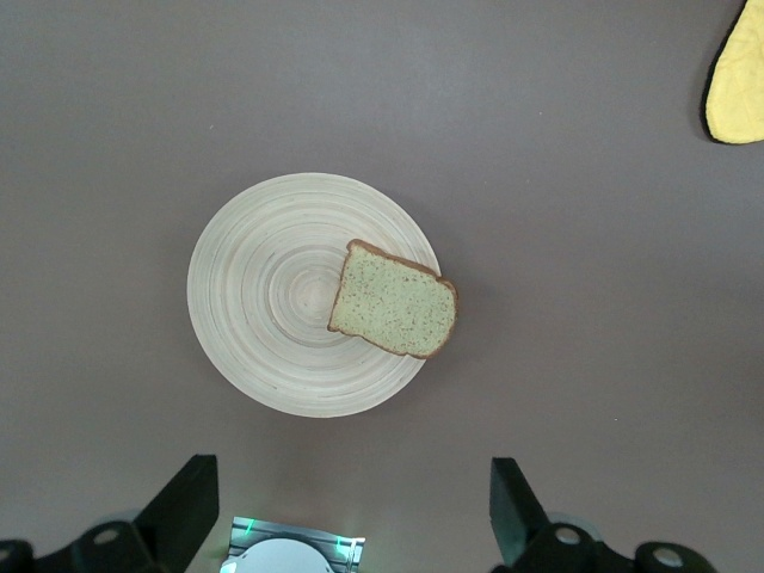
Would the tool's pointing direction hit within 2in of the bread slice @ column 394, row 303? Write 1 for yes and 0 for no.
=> 1
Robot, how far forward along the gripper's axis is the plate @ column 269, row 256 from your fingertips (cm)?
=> ~39.4cm.
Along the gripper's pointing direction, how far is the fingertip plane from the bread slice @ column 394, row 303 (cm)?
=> ~37.0cm.
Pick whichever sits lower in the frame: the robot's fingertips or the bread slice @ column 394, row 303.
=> The robot's fingertips.
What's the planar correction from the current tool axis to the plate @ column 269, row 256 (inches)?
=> 5.1in to the left; 2.8in up.
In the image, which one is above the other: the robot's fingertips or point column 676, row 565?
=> The robot's fingertips.
